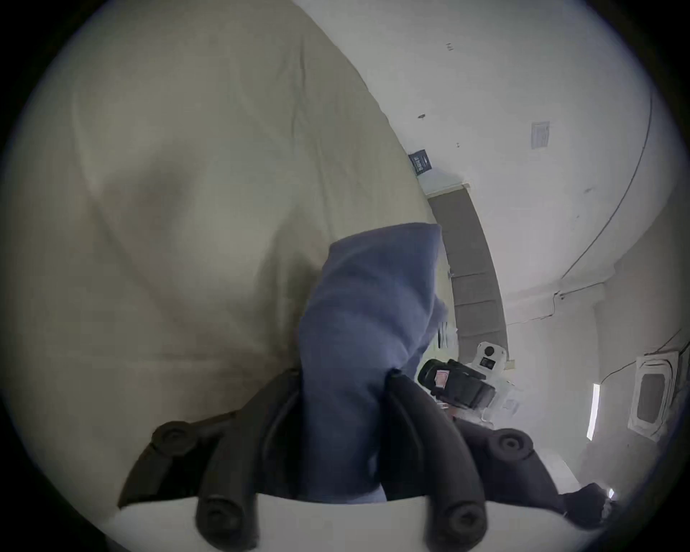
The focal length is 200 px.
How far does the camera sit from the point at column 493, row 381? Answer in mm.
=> Around 199 millimetres.
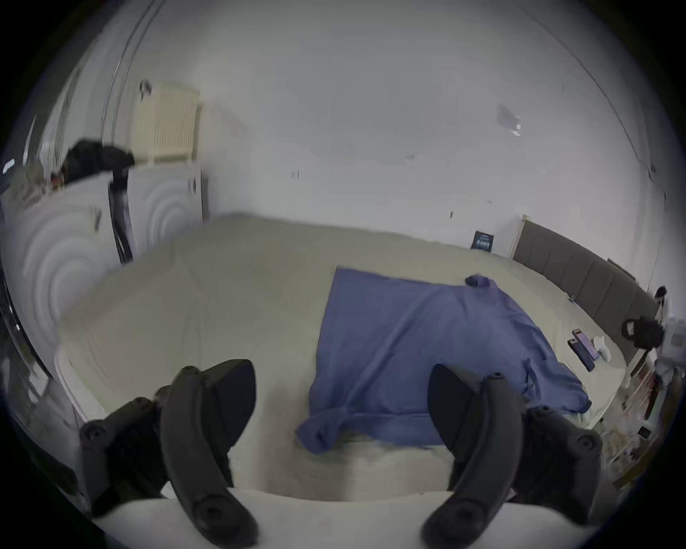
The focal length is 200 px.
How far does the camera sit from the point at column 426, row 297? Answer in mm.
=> Around 507 millimetres.
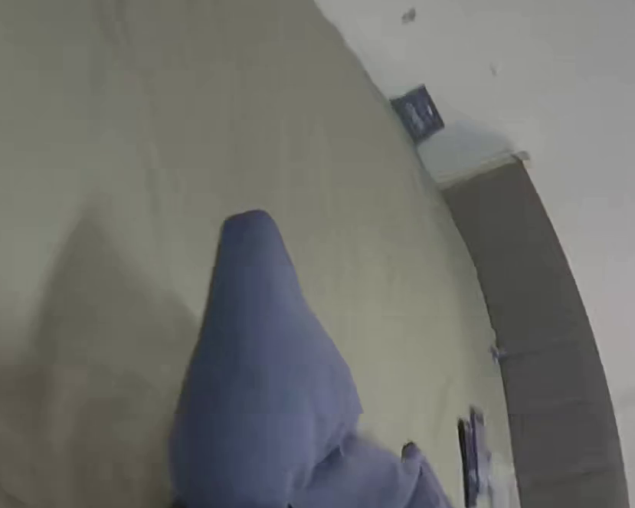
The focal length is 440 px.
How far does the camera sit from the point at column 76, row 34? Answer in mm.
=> Around 189 millimetres.
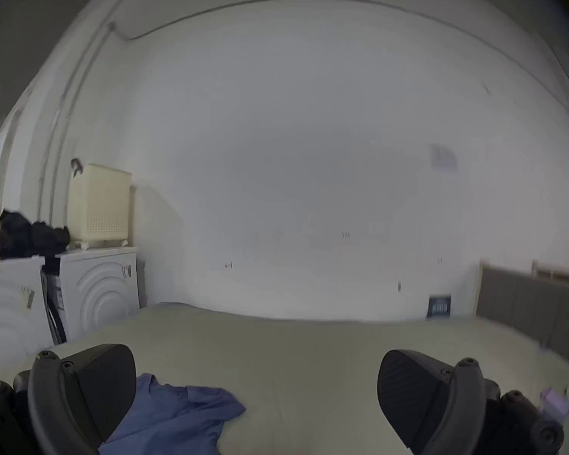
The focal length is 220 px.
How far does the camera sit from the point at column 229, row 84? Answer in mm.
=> Around 1174 millimetres.
